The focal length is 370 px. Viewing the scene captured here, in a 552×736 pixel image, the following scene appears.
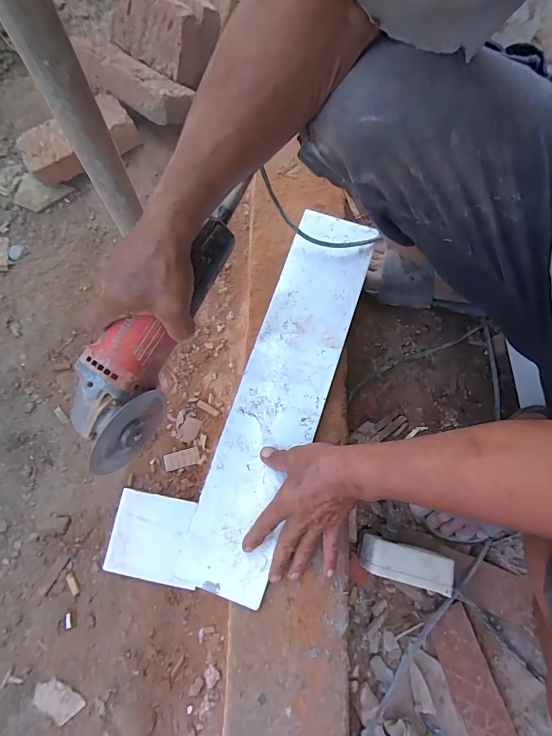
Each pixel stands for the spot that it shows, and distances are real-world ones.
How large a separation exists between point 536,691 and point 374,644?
0.22m

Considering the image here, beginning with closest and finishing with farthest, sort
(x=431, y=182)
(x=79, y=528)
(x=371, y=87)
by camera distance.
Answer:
(x=371, y=87)
(x=431, y=182)
(x=79, y=528)

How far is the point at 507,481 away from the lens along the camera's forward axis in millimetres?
256

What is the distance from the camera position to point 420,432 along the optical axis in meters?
0.56

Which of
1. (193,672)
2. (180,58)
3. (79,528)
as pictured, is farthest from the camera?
(180,58)

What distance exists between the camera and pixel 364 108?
0.835ft

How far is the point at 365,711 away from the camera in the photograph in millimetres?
455

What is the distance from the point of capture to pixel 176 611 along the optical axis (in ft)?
1.62

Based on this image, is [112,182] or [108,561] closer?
[112,182]

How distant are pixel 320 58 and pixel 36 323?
550 mm

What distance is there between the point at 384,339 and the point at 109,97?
0.63 meters

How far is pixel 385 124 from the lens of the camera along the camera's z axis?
0.845 ft

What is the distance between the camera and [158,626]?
0.49m

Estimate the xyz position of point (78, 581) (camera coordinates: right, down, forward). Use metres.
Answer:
(-0.281, 0.303, 0.522)

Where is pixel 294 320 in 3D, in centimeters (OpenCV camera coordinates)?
(2.4, -6.2, 48.0)

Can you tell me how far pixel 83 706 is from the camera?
465 mm

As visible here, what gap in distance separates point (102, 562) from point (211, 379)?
0.30 meters

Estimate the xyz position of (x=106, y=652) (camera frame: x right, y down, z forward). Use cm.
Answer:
(-22.2, 37.2, 47.9)

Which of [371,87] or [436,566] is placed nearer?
[371,87]

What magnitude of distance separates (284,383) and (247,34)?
32.6 centimetres

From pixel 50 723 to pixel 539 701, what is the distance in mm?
633

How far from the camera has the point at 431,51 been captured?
248mm

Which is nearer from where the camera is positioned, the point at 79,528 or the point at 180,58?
the point at 79,528
